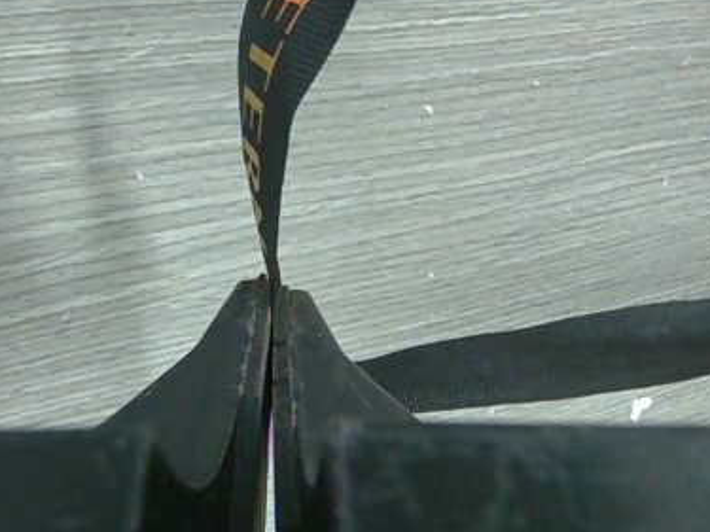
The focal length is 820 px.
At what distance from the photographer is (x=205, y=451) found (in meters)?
0.08

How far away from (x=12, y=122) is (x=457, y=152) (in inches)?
5.43

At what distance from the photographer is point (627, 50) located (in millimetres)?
302

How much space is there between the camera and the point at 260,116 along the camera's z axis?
12.2 centimetres

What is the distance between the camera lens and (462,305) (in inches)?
10.58

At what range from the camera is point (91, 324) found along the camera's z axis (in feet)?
0.70

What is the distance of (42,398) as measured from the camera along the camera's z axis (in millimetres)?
209

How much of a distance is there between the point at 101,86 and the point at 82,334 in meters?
0.07

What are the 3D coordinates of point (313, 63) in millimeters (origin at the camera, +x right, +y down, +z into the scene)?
(-6, -29, 116)

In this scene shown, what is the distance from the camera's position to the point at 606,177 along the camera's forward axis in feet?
0.97

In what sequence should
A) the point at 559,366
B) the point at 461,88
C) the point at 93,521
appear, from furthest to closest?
the point at 559,366 > the point at 461,88 > the point at 93,521

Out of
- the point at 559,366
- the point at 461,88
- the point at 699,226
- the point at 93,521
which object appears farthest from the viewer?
the point at 699,226

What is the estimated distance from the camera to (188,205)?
8.93 inches

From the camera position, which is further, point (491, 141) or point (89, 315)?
point (491, 141)

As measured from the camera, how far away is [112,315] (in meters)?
0.22

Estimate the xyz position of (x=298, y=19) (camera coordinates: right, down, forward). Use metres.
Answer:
(-0.008, -0.035, 0.115)

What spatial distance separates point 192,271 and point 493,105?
11.7 centimetres

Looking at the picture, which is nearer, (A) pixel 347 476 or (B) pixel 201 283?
(A) pixel 347 476

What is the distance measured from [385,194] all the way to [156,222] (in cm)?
7.3

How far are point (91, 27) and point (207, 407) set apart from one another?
15.9cm

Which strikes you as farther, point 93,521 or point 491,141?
point 491,141

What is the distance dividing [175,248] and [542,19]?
15.3cm

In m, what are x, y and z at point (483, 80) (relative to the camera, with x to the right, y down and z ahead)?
(0.042, -0.062, 0.273)
